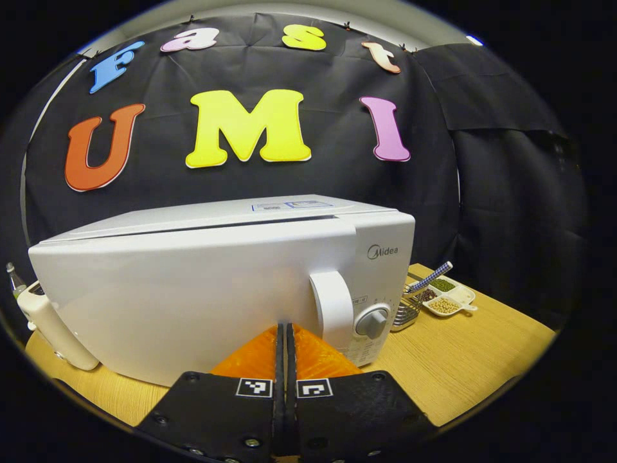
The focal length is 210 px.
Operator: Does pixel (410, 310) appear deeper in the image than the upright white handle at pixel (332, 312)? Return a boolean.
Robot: true
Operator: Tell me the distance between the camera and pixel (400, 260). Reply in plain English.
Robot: From where the picture was taken, pixel (400, 260) is about 158mm away.
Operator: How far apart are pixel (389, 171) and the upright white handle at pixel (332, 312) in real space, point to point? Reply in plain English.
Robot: The actual distance between pixel (389, 171) and the upright white handle at pixel (332, 312) is close to 632mm.
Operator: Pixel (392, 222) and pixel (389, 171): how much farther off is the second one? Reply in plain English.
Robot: How much farther pixel (389, 171) is than pixel (392, 222) from the camera: 477mm.
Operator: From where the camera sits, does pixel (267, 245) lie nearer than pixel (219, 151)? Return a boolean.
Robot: true
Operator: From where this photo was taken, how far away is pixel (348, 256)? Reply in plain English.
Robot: The photo places pixel (348, 256) at a depth of 136mm.
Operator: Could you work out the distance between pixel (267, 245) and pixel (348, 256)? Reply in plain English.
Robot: The 3D distance between pixel (267, 245) and pixel (348, 256) comes to 55mm.
